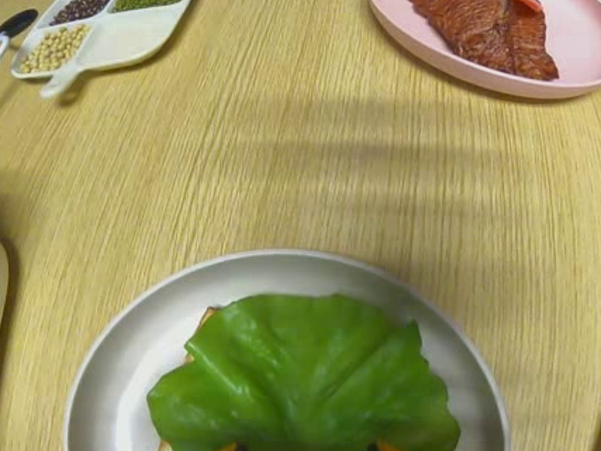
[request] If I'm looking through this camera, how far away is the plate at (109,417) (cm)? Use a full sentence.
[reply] The camera sees the plate at (109,417) at a depth of 20.0 centimeters.
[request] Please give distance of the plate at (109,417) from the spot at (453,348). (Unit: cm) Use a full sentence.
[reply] From the plate at (109,417) to the spot at (453,348) it is 17.3 centimeters.
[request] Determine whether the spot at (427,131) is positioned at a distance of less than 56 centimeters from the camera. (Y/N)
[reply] Y.
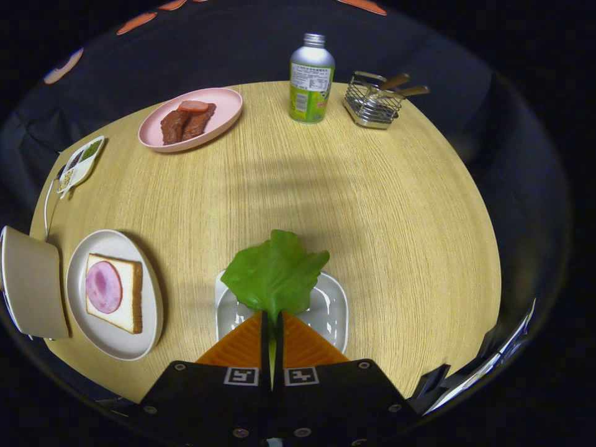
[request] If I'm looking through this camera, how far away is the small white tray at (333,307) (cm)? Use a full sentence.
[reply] The camera sees the small white tray at (333,307) at a depth of 20.2 centimeters.
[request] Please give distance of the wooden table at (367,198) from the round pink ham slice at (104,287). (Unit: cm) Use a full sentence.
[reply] From the wooden table at (367,198) to the round pink ham slice at (104,287) it is 38.3 centimeters.
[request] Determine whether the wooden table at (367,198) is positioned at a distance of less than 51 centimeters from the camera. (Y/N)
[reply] Y.
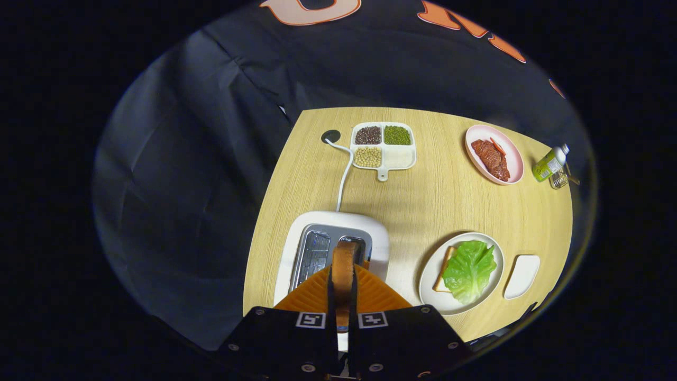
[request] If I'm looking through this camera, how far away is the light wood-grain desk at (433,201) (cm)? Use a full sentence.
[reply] The camera sees the light wood-grain desk at (433,201) at a depth of 34.5 centimeters.
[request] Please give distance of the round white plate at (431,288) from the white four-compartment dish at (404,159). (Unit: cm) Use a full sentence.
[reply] From the round white plate at (431,288) to the white four-compartment dish at (404,159) it is 33.4 centimeters.
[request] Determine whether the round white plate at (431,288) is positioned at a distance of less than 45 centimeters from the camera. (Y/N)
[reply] Y.
